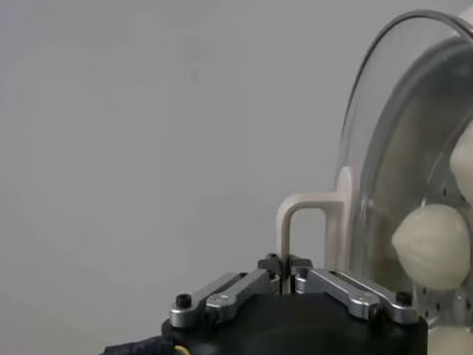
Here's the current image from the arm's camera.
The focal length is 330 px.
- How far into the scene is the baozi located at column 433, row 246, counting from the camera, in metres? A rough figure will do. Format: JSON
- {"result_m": 0.28}
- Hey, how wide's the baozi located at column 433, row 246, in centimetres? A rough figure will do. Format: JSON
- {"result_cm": 6}
